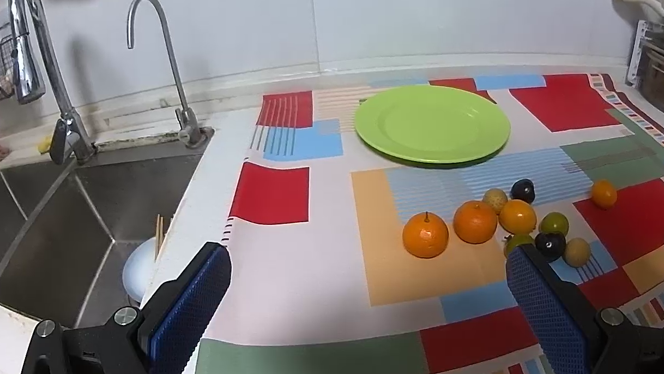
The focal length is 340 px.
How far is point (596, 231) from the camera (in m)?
0.285
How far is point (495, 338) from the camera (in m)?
0.211
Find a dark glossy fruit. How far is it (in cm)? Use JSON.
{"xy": [525, 192], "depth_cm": 32.2}
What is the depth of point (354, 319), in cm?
23.5
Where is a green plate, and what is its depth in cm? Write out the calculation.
Pixel: (413, 123)
Endpoints: (355, 116), (509, 132)
Size in pixels = sqrt((509 - 355)^2 + (132 - 116)^2) = 155 px
Actual size ≈ 21.6 cm
Distance from the camera = focal length * actual size / size in pixels = 340 * 21.6 / 155 = 47.4 cm
